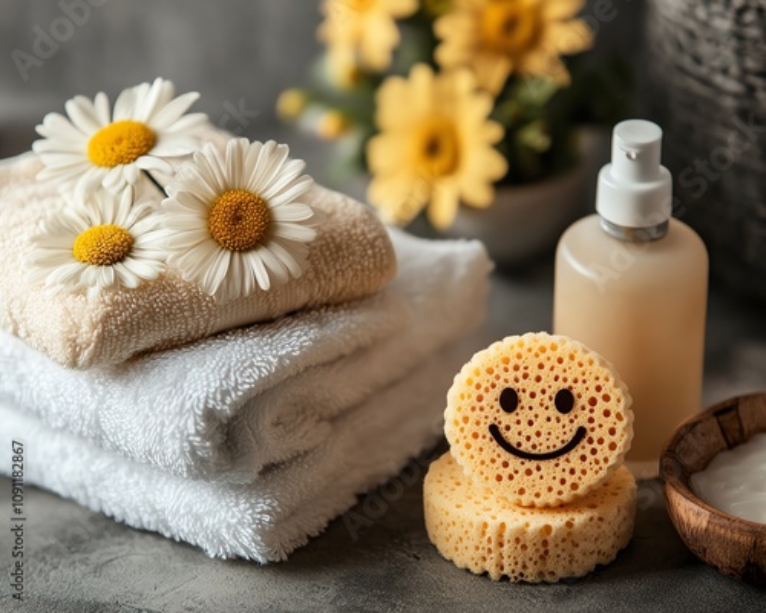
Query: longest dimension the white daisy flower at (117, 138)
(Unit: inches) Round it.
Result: around 3 inches
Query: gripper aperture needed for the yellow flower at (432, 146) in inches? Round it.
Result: around 3 inches
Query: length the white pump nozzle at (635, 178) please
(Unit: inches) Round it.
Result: around 2 inches
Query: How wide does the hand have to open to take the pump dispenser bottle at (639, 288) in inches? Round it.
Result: around 3 inches
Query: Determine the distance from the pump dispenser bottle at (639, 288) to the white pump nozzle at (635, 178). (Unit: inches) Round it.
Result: around 2 inches
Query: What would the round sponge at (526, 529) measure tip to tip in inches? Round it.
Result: around 3 inches
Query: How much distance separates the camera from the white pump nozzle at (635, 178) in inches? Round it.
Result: around 34 inches
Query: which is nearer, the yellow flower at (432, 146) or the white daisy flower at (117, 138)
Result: the white daisy flower
